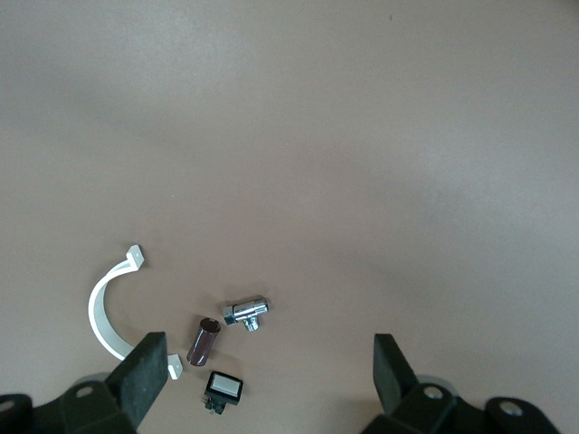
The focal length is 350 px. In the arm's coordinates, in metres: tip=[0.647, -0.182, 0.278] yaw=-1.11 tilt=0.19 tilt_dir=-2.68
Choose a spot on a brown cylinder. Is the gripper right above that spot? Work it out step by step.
Brown cylinder: pixel (210, 327)
Spot straight below the gripper: (283, 208)
Gap right in the image ≈ -0.103 m
Gap up in the image ≈ -0.161 m
Image right, in the arm's axes = (cos(yaw), sin(yaw)) = (cos(-1.11), sin(-1.11)) = (0.445, -0.896)
Image up, in the arm's axes = (-sin(yaw), cos(yaw)) = (0.896, 0.445)
Move = gap right * image right + gap up * image up = -0.103 * (0.445, -0.896) + (-0.161) * (0.896, 0.445) = (-0.190, 0.021) m
Goal = tip + move = (0.647, -0.182) + (-0.190, 0.021) = (0.457, -0.161) m
Length of the move = sqrt((-0.190)^2 + 0.021^2) = 0.191 m
Lined up (within 0.02 m)? 0.191 >= 0.02, so no
